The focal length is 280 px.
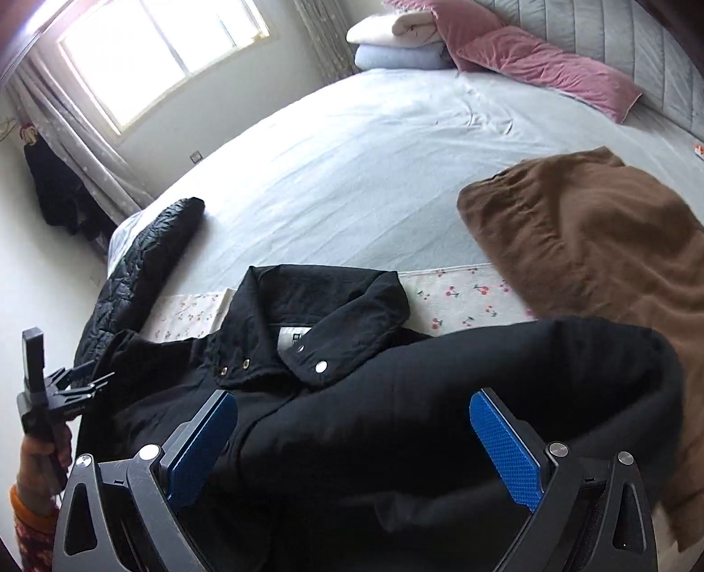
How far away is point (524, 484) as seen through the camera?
0.054m

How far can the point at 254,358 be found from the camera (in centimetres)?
26.8

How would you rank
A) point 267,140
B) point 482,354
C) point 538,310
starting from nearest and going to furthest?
1. point 482,354
2. point 538,310
3. point 267,140

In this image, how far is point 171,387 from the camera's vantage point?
295 mm

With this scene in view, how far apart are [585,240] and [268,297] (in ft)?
1.196

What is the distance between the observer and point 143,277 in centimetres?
46.3

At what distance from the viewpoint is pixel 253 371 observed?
25.2 centimetres

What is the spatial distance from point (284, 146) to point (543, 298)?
2.379 feet

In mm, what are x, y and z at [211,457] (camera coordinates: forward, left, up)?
(78, 51, -61)

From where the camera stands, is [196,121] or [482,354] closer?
[482,354]

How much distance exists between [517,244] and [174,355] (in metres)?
0.435

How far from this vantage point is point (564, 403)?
12.9cm

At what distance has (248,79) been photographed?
148.6 cm

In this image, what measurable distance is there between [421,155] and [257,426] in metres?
0.489

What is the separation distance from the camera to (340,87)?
971mm

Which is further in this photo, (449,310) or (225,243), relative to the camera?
(225,243)

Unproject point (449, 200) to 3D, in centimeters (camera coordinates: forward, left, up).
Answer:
(37.4, -13.9, 12.5)

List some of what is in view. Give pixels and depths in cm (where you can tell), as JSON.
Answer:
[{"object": "coat", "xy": [445, 400], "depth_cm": 14.7}, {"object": "brown garment", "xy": [603, 245]}]
